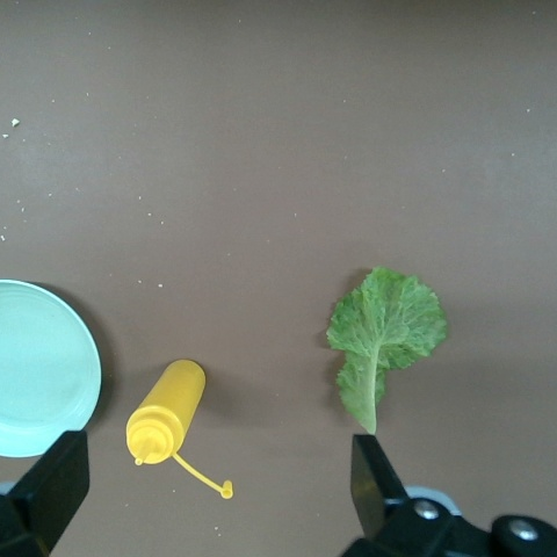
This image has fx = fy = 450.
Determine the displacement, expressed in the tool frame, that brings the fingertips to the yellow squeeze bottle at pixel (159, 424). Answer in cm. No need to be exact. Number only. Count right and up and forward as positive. (-6, -8, 18)
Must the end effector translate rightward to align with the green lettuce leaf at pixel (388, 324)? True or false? true
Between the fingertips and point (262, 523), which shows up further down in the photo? point (262, 523)
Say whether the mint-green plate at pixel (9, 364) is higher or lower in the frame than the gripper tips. higher
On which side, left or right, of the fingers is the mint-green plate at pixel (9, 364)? left
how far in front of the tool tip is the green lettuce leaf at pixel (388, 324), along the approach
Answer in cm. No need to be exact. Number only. 31
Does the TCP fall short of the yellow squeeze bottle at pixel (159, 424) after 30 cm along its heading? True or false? false
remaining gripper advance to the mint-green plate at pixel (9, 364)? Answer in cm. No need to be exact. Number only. 33
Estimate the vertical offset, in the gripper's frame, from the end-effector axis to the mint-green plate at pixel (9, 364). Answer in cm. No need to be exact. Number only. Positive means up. -7
